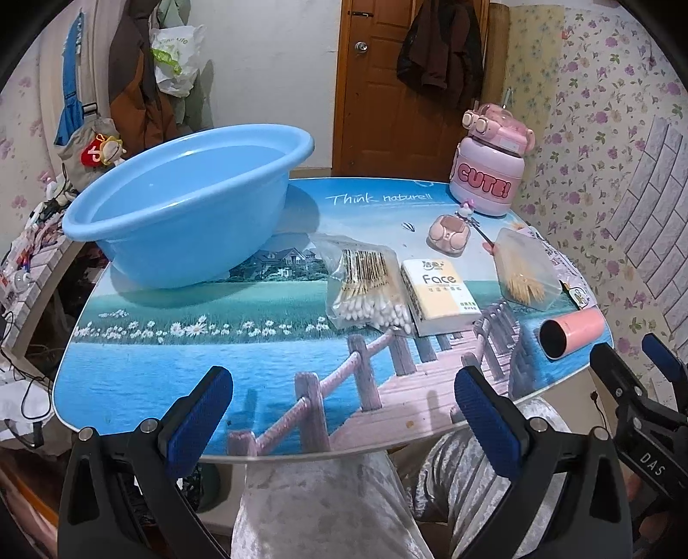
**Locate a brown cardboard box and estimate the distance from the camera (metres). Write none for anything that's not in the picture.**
none

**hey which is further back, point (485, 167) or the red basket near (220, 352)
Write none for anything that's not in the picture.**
none

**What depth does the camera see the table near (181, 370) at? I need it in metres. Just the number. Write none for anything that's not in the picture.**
0.146

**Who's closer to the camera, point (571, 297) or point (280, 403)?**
point (280, 403)

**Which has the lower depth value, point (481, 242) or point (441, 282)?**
point (441, 282)

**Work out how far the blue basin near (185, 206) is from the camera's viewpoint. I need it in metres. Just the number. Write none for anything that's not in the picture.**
0.120

